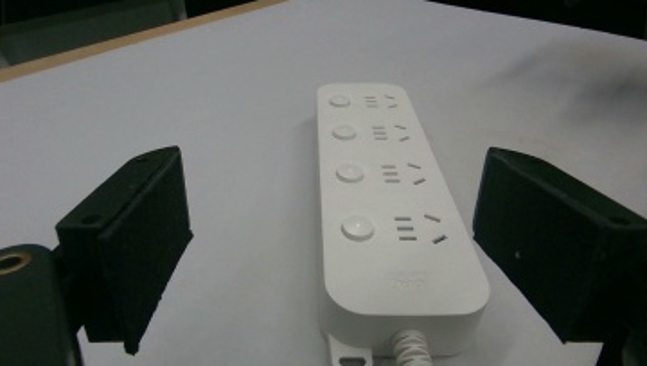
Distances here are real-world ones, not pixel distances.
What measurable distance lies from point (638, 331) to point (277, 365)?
0.420 ft

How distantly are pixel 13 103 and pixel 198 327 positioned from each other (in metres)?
0.329

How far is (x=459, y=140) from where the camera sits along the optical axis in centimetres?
30.5

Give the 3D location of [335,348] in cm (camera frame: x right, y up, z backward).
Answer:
(0.5, -6.9, -16.0)

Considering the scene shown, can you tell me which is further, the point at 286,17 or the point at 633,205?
the point at 286,17

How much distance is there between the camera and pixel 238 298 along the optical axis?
187mm

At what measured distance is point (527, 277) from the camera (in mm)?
91

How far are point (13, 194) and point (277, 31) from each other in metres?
0.378

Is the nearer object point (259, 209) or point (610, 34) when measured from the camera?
point (259, 209)

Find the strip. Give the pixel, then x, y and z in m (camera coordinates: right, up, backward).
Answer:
(389,216), at (0.032, -0.016, -0.191)

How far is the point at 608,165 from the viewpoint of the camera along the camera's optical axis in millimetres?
281

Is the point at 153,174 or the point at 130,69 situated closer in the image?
the point at 153,174

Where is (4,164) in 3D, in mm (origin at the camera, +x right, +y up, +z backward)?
(-235, 14, -274)

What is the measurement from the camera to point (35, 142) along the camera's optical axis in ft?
0.979

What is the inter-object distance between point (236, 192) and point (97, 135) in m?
0.145

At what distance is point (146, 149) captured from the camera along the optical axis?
290mm

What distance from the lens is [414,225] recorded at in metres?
0.187

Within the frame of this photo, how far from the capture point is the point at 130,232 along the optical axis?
0.075m
